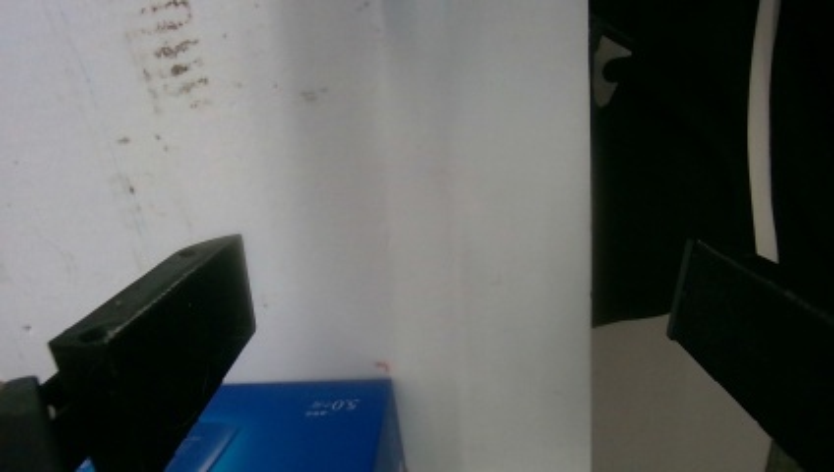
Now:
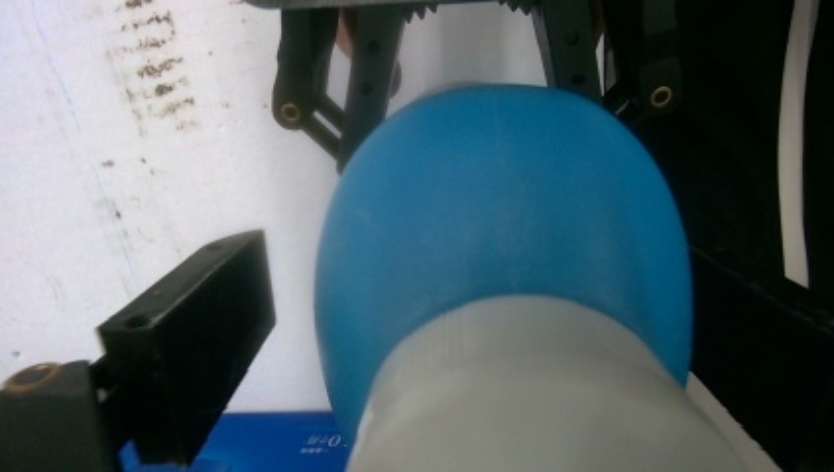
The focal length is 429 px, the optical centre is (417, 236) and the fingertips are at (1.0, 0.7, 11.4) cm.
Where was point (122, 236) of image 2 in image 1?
[135, 211]
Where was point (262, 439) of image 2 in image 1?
[266, 406]
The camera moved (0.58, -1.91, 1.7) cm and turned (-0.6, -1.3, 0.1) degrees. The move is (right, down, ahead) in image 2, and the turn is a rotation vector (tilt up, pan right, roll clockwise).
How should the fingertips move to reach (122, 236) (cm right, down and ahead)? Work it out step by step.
In image 1: (135, 211)
Lens distortion: small
Corrected for the turn = (135, 211) rotated by (0.6, 1.3, -0.1) degrees = (149, 207)
Disparity in y = 207 - 236 = -29 px
Pixels from centre = 207 - 236 = -29 px
Depth = (focal length * move down - pixels from centre * move ahead) / disparity = (429 * (-1.91) - (-29) * 1.7) / (-29) = (-819.39 - (-49.3)) / (-29) = -770.09 / (-29) = 26.6 cm
Right of the camera: about -18.5 cm
Down from the camera: about 0.0 cm
From the fingertips = (right, down, depth) - fingertips = (-18.5, 0.0, 26.6) - (1.0, 0.7, 11.4) = (-19.5, -0.7, 15.2) cm
Between the fingers? no
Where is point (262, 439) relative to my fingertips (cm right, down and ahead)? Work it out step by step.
In image 1: (266, 406)
Lens distortion: small
Corrected for the turn = (266, 406) rotated by (0.6, 1.3, -0.1) degrees = (278, 400)
Disparity in y = 400 - 439 = -39 px
Pixels from centre = 400 - 236 = 164 px
Depth = (focal length * move down - pixels from centre * move ahead) / disparity = (429 * (-1.91) - 164 * 1.7) / (-39) = (-819.39 - 278.8) / (-39) = -1098.19 / (-39) = 28.2 cm
Right of the camera: about -10.3 cm
Down from the camera: about 13.5 cm
From the fingertips = (right, down, depth) - fingertips = (-10.3, 13.5, 28.2) - (1.0, 0.7, 11.4) = (-11.3, 12.8, 16.8) cm
Between the fingers? no
